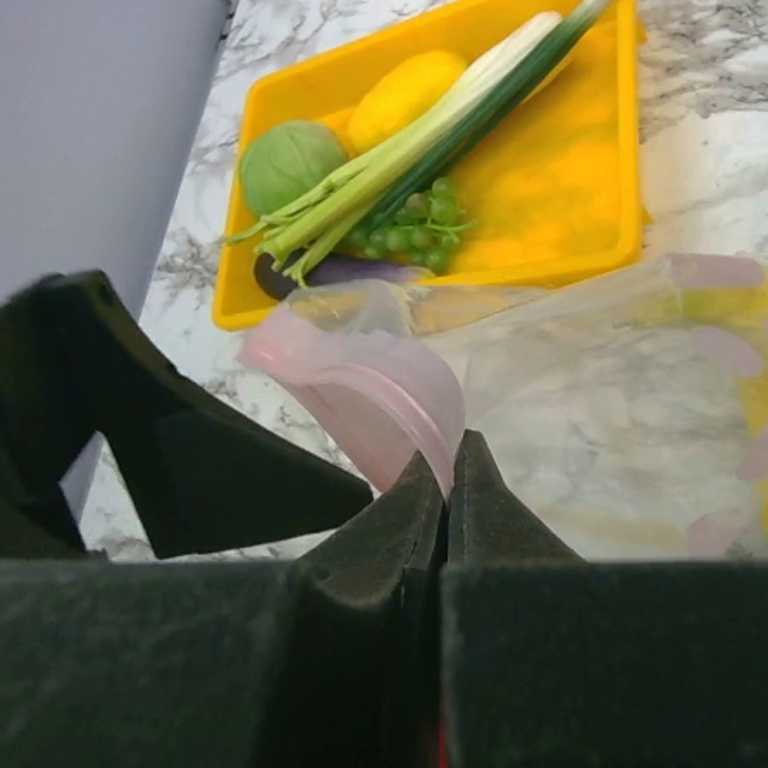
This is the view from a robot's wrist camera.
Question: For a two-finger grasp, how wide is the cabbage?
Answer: Around 9 cm.

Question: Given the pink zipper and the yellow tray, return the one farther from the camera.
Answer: The yellow tray.

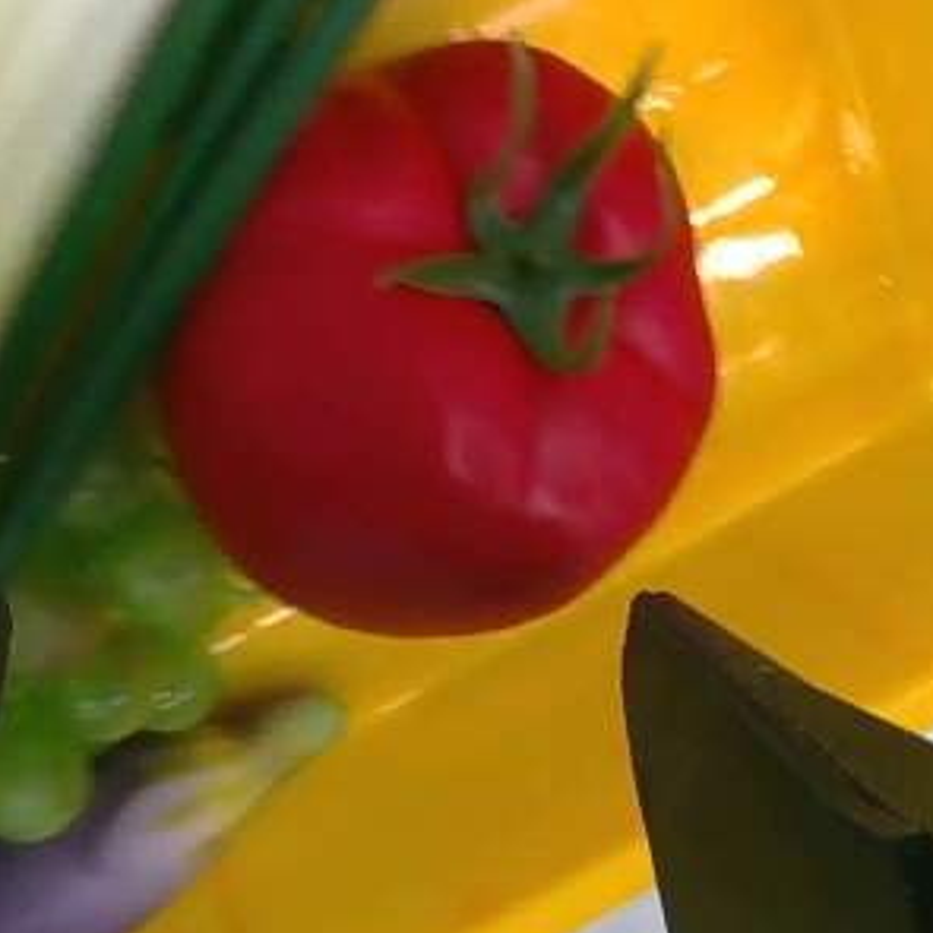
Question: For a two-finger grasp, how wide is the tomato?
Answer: Around 7 cm.

